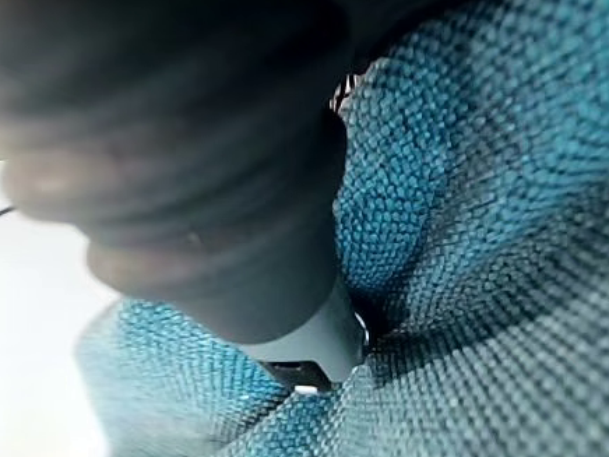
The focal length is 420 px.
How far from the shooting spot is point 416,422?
79 mm

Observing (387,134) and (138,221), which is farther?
(387,134)

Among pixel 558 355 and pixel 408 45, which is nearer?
pixel 558 355

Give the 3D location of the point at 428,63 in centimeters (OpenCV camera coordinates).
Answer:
(2.5, -3.3, 8.3)

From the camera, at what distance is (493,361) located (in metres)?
0.07

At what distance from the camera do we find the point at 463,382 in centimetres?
7.5

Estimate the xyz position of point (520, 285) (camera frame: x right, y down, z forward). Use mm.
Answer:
(41, 11, 76)

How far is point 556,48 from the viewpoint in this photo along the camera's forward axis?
69mm

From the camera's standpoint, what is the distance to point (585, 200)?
7.2 centimetres

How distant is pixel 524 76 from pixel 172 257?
2.69 inches

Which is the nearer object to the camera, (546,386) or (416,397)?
(546,386)

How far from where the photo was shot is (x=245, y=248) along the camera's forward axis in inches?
2.74

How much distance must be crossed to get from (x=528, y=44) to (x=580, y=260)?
0.04 meters

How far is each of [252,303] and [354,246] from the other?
2.8 cm

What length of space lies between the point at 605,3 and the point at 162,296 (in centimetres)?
8.6

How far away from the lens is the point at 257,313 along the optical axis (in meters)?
0.08

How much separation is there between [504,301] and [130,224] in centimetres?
6.6

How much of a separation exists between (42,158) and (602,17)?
0.08 meters

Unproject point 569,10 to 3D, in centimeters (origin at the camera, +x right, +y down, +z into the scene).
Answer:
(4.3, -3.5, 6.6)

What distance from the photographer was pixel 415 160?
0.290 feet

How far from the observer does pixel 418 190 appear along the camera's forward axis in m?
0.09
